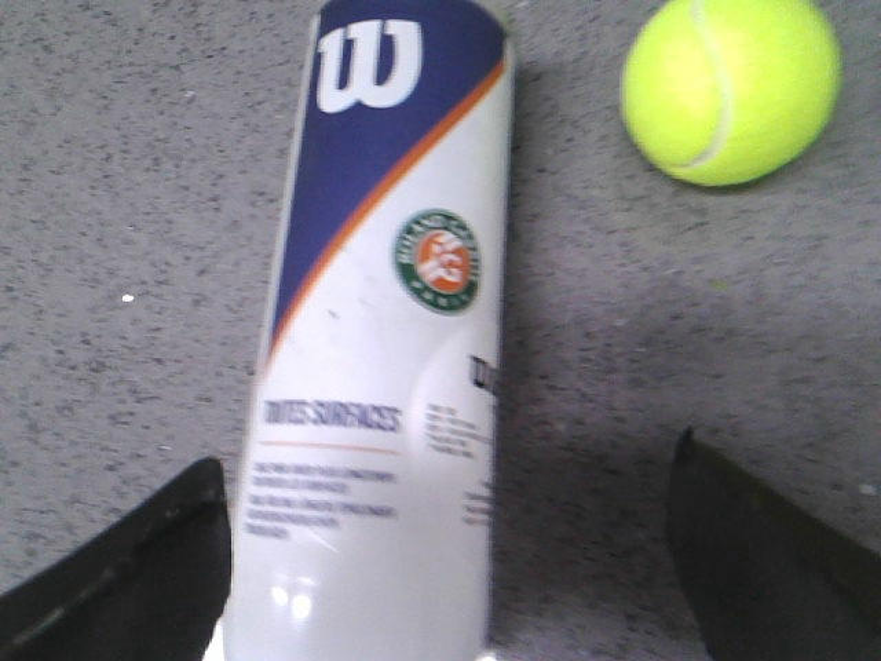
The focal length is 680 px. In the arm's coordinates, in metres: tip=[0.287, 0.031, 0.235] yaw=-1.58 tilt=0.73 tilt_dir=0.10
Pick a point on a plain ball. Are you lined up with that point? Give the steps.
Plain ball: at (730, 81)
Going straight down, the gripper lands at: (477, 527)
Error right in the image ≈ 0.081 m
Error up in the image ≈ 0.126 m
Image right, in the arm's axes = (cos(yaw), sin(yaw)) = (cos(-1.58), sin(-1.58)) = (-0.009, -1.000)
Image up, in the arm's axes = (-sin(yaw), cos(yaw)) = (1.000, -0.009)
Move = error right × image right + error up × image up = 0.081 × (-0.009, -1.000) + 0.126 × (1.000, -0.009) = (0.125, -0.082) m
New position = tip + move = (0.287, 0.031) + (0.125, -0.082) = (0.412, -0.051) m
Length of the move = √(0.125² + (-0.082)²) = 0.149 m
Lined up (within 0.02 m)? 0.149 ≥ 0.02, so no
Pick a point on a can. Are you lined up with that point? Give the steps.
Can: at (362, 519)
Going straight down, the gripper lands at: (477, 527)
Error right in the image ≈ -0.027 m
Error up in the image ≈ 0.001 m
Image right, in the arm's axes = (cos(yaw), sin(yaw)) = (cos(-1.58), sin(-1.58)) = (-0.009, -1.000)
Image up, in the arm's axes = (-sin(yaw), cos(yaw)) = (1.000, -0.009)
Move = error right × image right + error up × image up = -0.027 × (-0.009, -1.000) + 0.001 × (1.000, -0.009) = (0.001, 0.027) m
New position = tip + move = (0.287, 0.031) + (0.001, 0.027) = (0.288, 0.058) m
Length of the move = √(0.001² + 0.027²) = 0.027 m
Lined up (within 0.02 m)? 0.027 ≥ 0.02, so no
